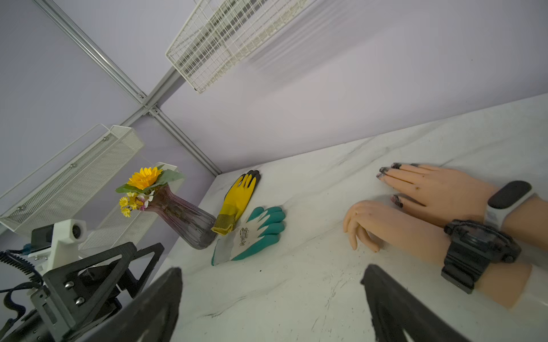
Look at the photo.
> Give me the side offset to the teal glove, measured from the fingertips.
Probably 5.8cm left.
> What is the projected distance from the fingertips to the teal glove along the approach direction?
Close to 28.7cm.
